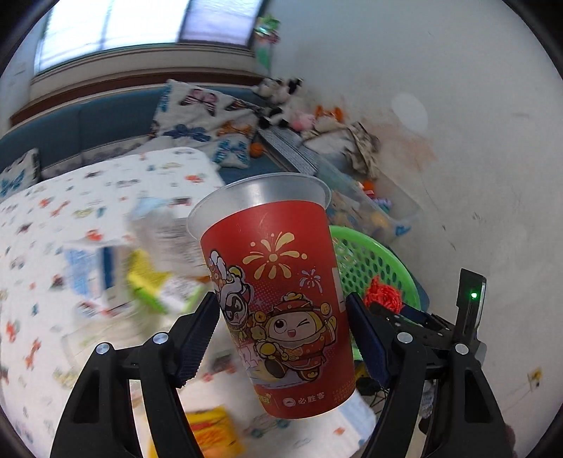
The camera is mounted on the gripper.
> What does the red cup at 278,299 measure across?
roughly 5.7 cm
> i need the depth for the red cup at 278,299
roughly 8.4 cm
